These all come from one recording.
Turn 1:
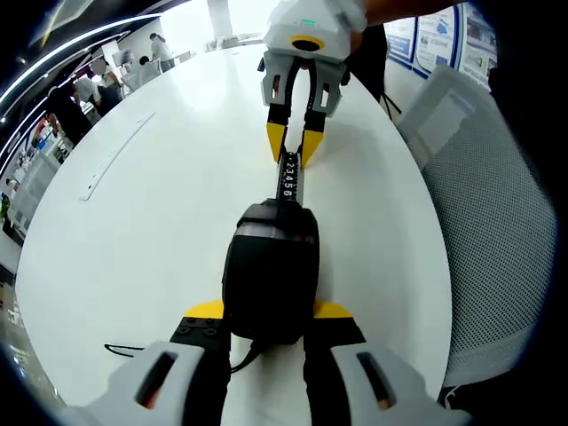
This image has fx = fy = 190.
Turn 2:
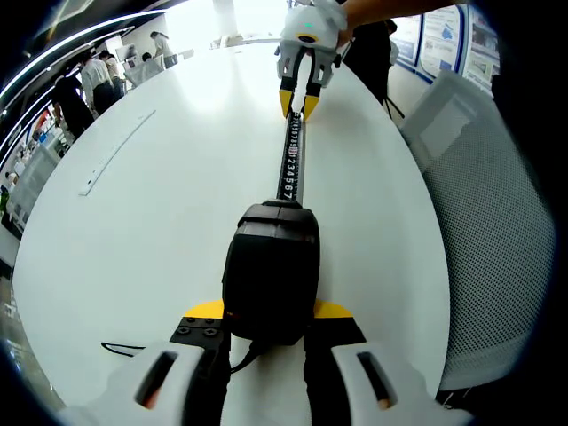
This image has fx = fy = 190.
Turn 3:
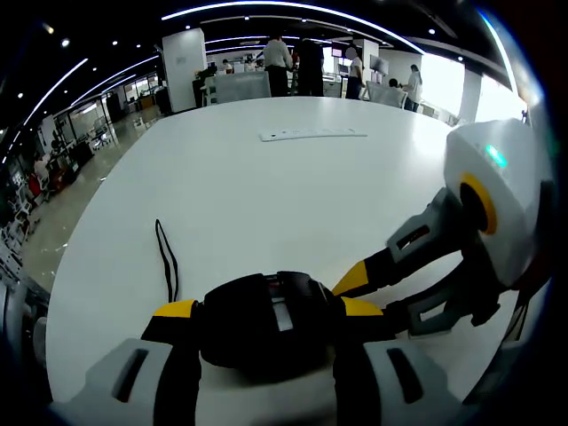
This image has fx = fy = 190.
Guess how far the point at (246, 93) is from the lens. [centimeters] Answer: Around 134.1 centimetres.
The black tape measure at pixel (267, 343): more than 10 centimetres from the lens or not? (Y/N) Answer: N.
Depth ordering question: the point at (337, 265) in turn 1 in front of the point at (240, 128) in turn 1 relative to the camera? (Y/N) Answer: Y.
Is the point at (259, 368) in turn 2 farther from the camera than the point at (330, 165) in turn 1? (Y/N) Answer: N.
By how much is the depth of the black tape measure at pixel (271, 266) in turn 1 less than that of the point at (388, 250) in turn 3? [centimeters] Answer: 5.6 centimetres.
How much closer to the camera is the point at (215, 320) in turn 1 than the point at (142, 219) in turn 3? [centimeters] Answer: 15.4 centimetres.
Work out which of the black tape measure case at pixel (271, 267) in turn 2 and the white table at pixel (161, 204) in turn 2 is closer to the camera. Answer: The black tape measure case.
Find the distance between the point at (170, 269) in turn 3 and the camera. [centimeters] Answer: Around 17.9 centimetres.
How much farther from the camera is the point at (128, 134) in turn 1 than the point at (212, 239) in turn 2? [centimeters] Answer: 16.6 centimetres.
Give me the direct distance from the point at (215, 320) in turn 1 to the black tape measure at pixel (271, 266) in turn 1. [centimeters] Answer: Around 4.2 centimetres.
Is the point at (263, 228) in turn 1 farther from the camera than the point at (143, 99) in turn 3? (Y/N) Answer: N.
